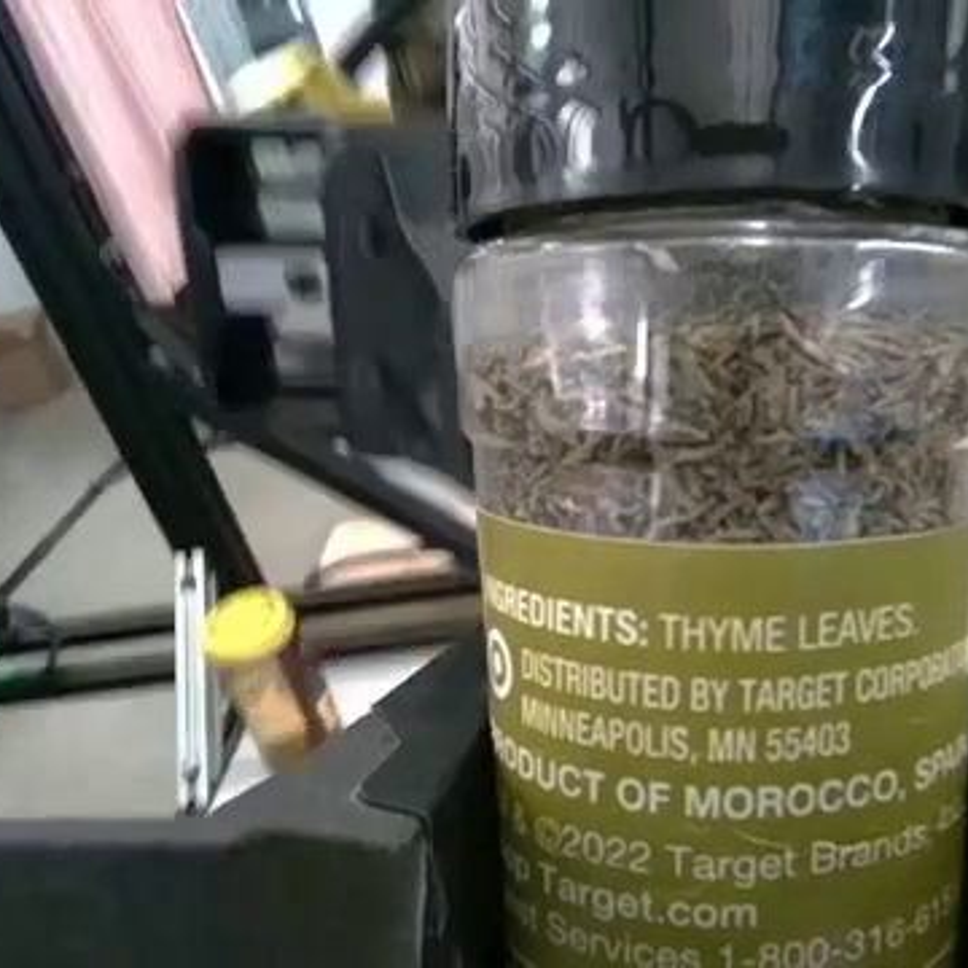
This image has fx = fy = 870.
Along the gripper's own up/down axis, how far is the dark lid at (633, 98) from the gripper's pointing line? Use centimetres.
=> Move 6.0 cm up.
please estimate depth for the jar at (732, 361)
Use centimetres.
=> The jar at (732, 361) sits about 6.0 cm away.
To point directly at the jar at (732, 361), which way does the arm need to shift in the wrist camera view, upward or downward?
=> Direction: up.
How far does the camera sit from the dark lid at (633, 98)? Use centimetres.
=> It's roughly 6.1 cm from the lens.
